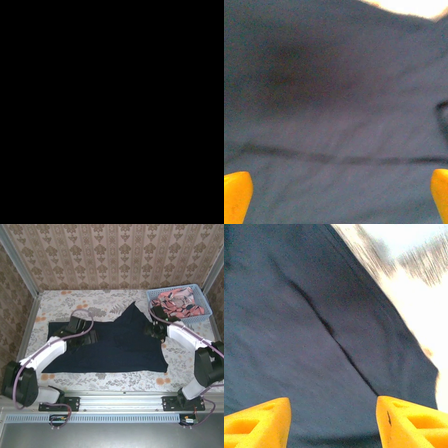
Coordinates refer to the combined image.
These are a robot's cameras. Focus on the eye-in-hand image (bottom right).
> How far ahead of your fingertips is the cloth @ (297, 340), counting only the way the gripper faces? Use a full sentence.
Only counting the approach direction, the cloth @ (297, 340) is forward of the fingertip plane by 9.5 centimeters.
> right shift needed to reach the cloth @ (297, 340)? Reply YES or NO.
NO.
